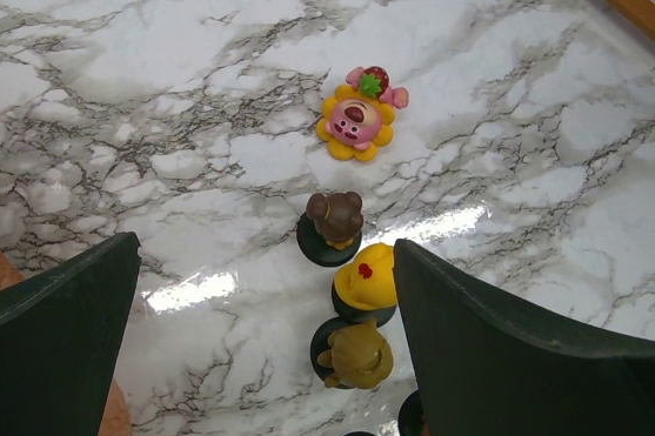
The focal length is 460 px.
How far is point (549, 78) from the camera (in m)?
0.382
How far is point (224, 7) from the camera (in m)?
0.380
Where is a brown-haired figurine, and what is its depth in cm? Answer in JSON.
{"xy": [329, 228], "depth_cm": 28.5}
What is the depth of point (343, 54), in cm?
37.5
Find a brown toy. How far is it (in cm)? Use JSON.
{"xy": [361, 359], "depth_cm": 25.9}
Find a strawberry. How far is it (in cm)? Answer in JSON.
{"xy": [374, 81], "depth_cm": 31.6}
